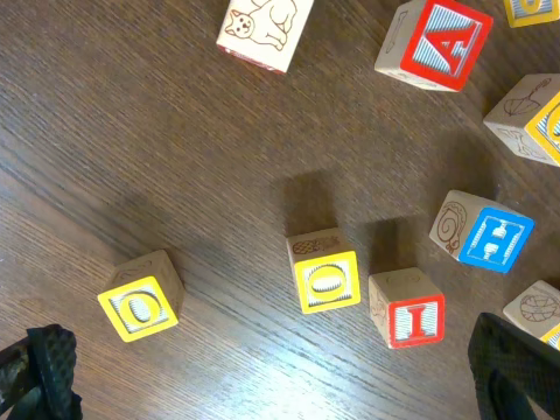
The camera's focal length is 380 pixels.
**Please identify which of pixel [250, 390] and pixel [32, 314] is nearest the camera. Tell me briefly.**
Pixel [32, 314], by the look of it.

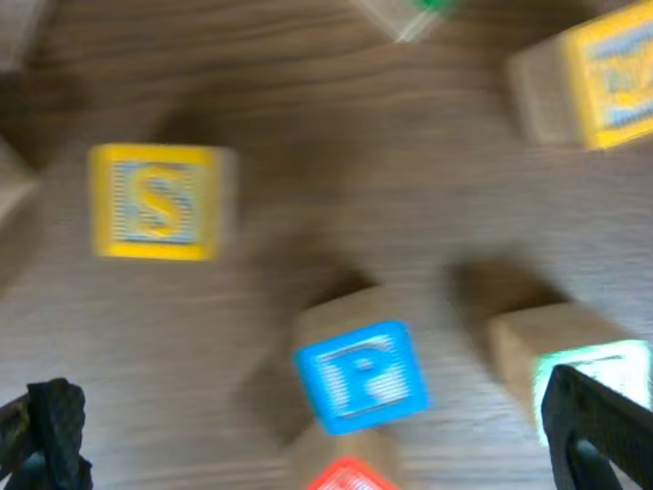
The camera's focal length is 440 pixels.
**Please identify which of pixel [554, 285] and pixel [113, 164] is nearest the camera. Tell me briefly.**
Pixel [113, 164], by the look of it.

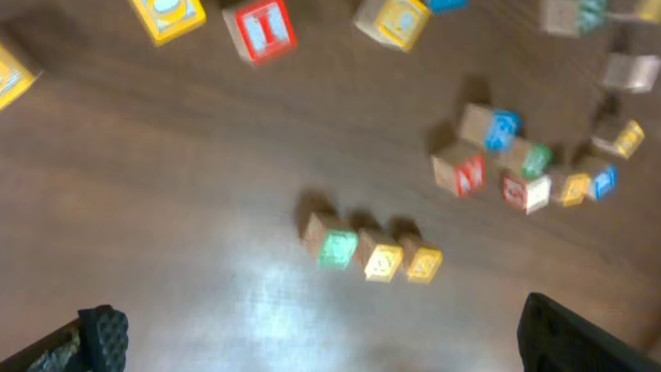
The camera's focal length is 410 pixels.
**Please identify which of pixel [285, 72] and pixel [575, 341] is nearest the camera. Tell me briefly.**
Pixel [575, 341], by the look of it.

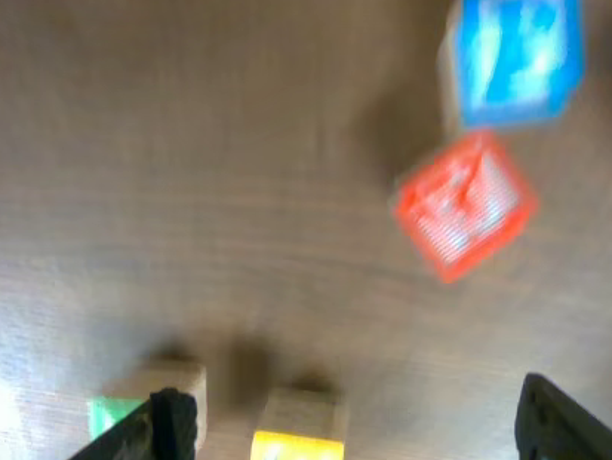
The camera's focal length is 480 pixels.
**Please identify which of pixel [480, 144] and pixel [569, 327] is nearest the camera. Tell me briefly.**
Pixel [480, 144], by the look of it.

